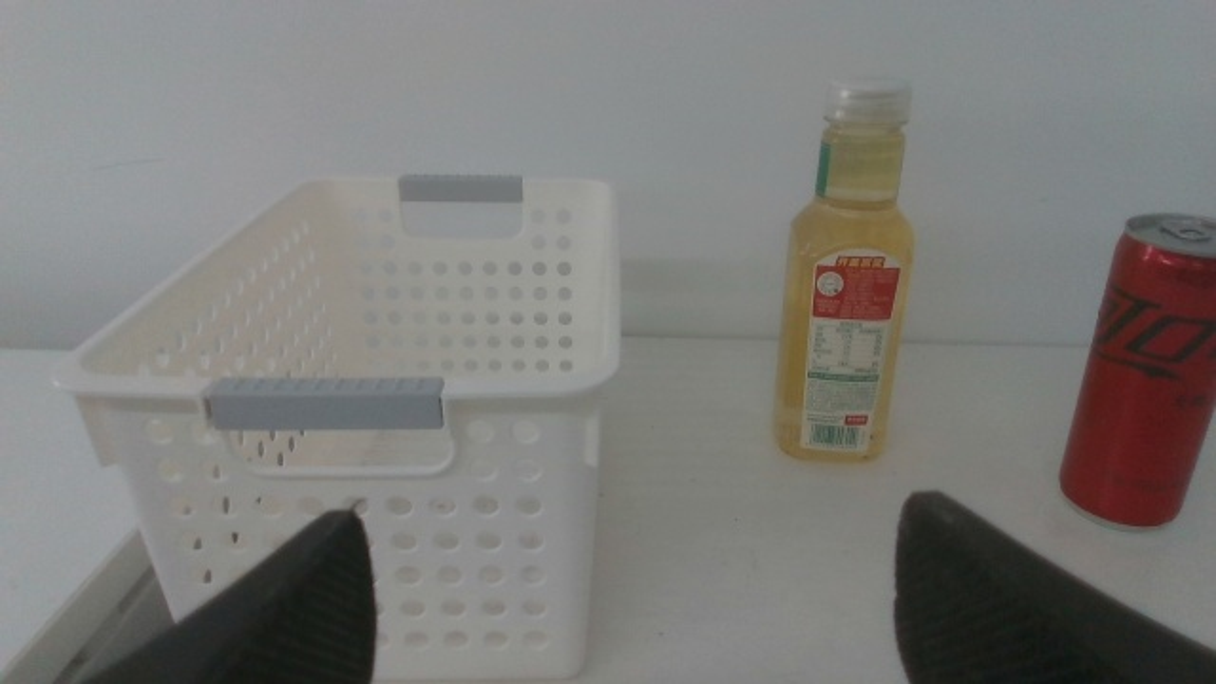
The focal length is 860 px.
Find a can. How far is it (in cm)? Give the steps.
Pixel: (1148, 371)
Edge pixels: (1116, 523), (1191, 217)
Apparent size = √((1191 − 1116)² + (523 − 217)²) = 315 px
Real size ≈ 15.3 cm
Distance from the camera = focal length × real size / apparent size = 860 × 15.3 / 315 = 41.8 cm
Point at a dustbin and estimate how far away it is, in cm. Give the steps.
Pixel: (504, 475)
Edge pixels: (86, 427), (599, 427)
Apparent size = 599 − 86 = 513 px
Real size ≈ 16.4 cm
Distance from the camera = focal length × real size / apparent size = 860 × 16.4 / 513 = 27.5 cm
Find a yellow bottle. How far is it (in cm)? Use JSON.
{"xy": [848, 285], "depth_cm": 44.0}
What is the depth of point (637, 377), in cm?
58.4
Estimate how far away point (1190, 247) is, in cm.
36.6
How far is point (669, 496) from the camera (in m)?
0.461
